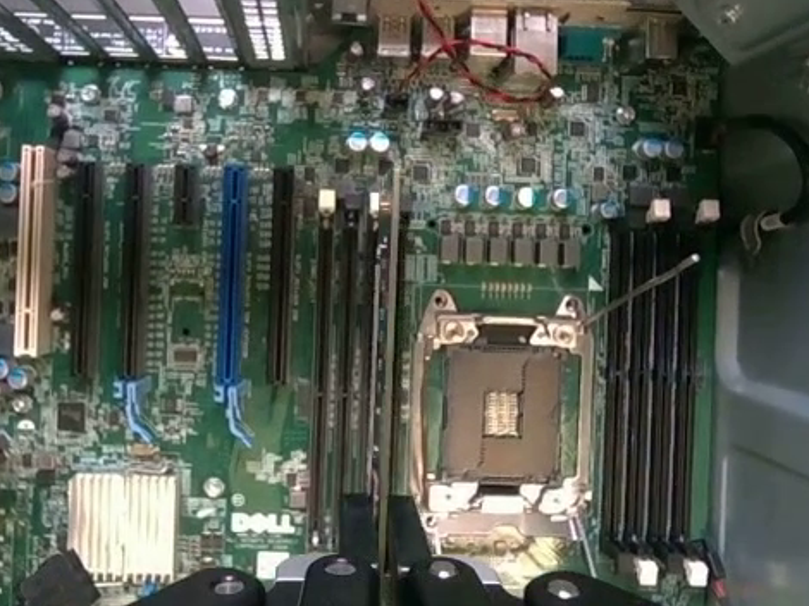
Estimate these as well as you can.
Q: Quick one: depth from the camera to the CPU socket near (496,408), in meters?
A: About 0.289 m.
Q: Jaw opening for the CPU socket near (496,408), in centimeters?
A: Somewhere near 7.7 cm.
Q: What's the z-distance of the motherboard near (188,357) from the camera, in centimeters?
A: I'd say 28.8 cm.
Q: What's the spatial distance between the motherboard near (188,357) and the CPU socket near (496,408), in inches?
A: Looks like 5.2 in.
